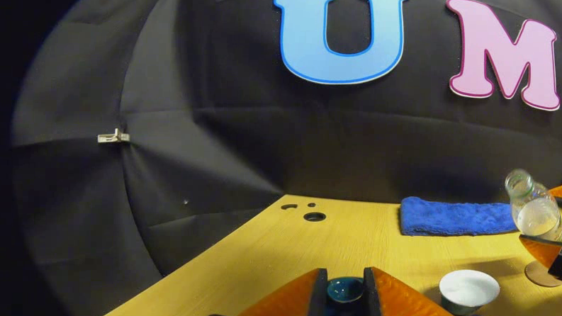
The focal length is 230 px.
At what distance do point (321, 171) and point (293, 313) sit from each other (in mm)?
546

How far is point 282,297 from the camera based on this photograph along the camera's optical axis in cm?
10.0

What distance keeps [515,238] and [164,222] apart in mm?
964

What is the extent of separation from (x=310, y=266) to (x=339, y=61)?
48.0 cm

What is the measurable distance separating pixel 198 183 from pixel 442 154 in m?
0.697

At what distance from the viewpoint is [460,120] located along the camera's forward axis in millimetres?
391

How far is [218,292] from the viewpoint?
0.878ft

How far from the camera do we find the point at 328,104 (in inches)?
20.38

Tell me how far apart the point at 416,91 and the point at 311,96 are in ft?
0.820

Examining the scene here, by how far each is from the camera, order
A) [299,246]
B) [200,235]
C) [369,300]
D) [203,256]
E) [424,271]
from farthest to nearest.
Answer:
[200,235] → [299,246] → [203,256] → [424,271] → [369,300]

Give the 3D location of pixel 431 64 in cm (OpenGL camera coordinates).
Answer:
(32.1, 25.1, -38.2)

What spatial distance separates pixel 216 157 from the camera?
26.81 inches

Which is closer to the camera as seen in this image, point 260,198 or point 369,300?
point 369,300

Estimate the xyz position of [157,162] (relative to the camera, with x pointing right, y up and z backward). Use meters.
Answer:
(-0.388, -0.012, -0.624)

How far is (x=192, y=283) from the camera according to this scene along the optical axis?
283 mm

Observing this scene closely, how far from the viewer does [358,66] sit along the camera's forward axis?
1.465 feet

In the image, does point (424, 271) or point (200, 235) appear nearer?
point (424, 271)

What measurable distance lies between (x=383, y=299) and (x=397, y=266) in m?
0.282

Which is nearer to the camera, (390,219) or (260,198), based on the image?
(390,219)

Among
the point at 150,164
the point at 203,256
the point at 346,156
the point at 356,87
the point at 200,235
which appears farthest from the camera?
the point at 200,235

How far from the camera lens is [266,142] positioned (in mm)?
627

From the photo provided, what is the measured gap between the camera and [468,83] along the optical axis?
1.153 feet

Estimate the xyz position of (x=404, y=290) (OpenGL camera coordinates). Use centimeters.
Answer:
(6.2, -8.4, -8.9)
